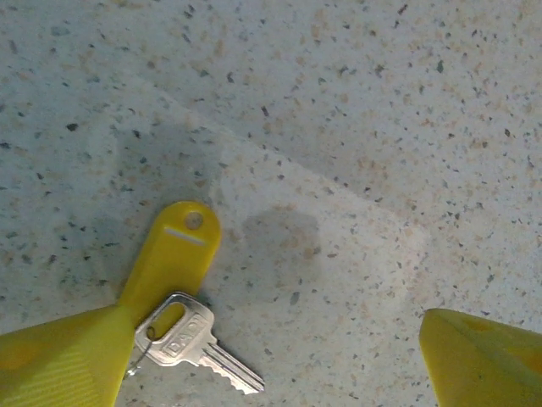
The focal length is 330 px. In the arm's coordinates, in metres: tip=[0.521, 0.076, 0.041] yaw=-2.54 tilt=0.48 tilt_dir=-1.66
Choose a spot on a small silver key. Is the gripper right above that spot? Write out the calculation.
Small silver key: at (190, 343)
Spot straight below the gripper: (252, 291)
Error right in the image ≈ -0.022 m
Error up in the image ≈ -0.016 m
Image right, in the arm's axes = (cos(yaw), sin(yaw)) = (cos(-2.54), sin(-2.54)) = (-0.824, -0.566)
Image up, in the arm's axes = (-sin(yaw), cos(yaw)) = (0.566, -0.824)
Move = error right × image right + error up × image up = -0.022 × (-0.824, -0.566) + (-0.016) × (0.566, -0.824) = (0.009, 0.026) m
New position = tip + move = (0.521, 0.076) + (0.009, 0.026) = (0.530, 0.102) m
Distance to move = √(0.009² + 0.026²) = 0.028 m
Lined up (within 0.02 m)? 0.028 ≥ 0.02, so no
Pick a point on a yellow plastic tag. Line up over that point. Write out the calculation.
Yellow plastic tag: at (174, 254)
Spot straight below the gripper: (252, 291)
Error right in the image ≈ -0.027 m
Error up in the image ≈ 0.016 m
Image right, in the arm's axes = (cos(yaw), sin(yaw)) = (cos(-2.54), sin(-2.54)) = (-0.824, -0.566)
Image up, in the arm's axes = (-sin(yaw), cos(yaw)) = (0.566, -0.824)
Move = error right × image right + error up × image up = -0.027 × (-0.824, -0.566) + 0.016 × (0.566, -0.824) = (0.031, 0.002) m
New position = tip + move = (0.521, 0.076) + (0.031, 0.002) = (0.552, 0.078) m
Distance to move = √(0.031² + 0.002²) = 0.031 m
Already lined up (within 0.02 m)? 0.031 ≥ 0.02, so no
